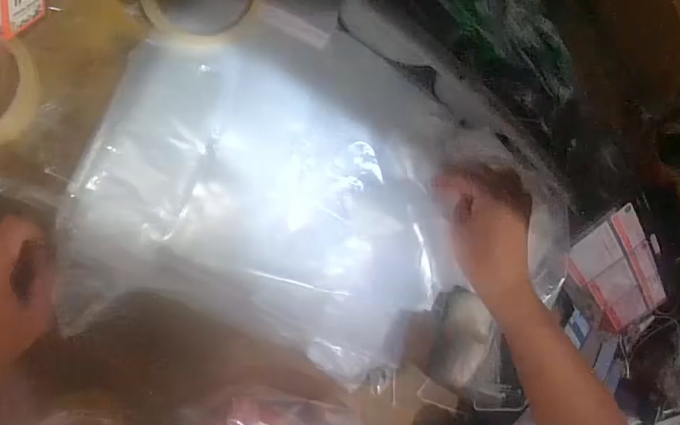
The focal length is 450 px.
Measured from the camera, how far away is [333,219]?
410 mm

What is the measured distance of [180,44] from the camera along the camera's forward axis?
0.33m

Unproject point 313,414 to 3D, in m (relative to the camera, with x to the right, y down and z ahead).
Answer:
(-0.017, 0.168, 0.350)

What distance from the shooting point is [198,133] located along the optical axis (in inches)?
13.51

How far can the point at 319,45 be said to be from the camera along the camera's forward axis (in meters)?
0.40

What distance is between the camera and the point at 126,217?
12.11 inches

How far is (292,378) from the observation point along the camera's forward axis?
397 mm

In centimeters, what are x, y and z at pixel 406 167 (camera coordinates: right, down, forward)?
(6.7, -4.6, 44.2)

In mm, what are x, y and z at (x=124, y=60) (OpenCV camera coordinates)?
(-158, -127, 310)

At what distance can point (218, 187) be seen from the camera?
1.160ft

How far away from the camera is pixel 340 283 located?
1.352ft

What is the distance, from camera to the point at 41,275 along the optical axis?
10.18 inches
